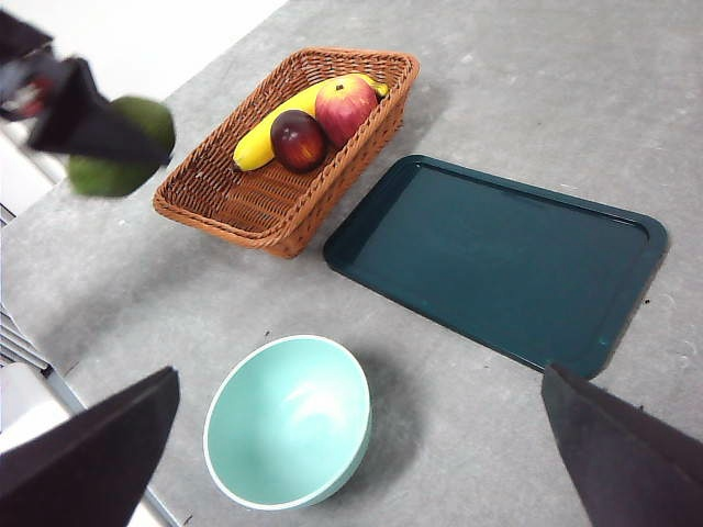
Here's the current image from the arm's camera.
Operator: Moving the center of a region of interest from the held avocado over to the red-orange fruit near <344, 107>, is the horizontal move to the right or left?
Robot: right
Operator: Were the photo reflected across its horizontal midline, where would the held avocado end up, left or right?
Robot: left
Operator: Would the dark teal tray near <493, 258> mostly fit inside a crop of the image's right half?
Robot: yes
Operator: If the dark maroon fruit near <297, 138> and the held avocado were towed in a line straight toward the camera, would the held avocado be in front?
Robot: yes
